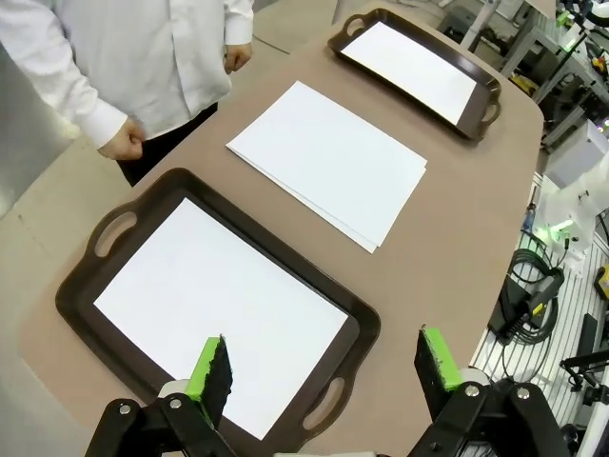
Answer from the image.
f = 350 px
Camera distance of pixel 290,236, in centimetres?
51.3 centimeters.
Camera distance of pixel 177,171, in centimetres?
49.3 centimeters.
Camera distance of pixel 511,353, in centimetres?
64.1 centimeters.
